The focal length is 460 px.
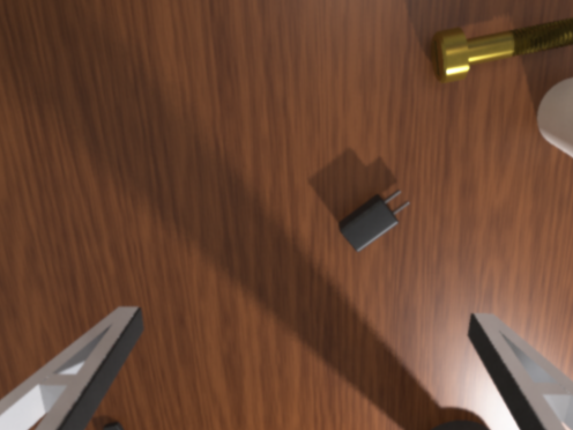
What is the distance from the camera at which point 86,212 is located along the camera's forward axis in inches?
16.37

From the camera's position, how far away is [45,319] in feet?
1.487

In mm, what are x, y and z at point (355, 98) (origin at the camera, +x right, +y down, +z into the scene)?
(56, -95, 374)

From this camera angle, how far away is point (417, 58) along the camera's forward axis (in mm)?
362

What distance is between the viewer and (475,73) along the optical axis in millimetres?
364

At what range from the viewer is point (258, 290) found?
17.11 inches

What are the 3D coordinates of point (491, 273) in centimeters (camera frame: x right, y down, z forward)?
(19.0, 5.4, 41.9)

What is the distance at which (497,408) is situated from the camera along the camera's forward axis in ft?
1.536

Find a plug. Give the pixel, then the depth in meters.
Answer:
(370, 221), 0.383 meters

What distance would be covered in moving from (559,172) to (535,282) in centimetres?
10.5

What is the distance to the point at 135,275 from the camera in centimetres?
43.4

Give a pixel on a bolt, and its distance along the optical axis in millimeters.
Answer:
(498, 45), 330 millimeters

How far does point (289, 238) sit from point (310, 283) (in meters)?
0.049

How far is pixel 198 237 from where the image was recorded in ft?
1.376

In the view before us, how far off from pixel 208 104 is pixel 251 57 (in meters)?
0.052
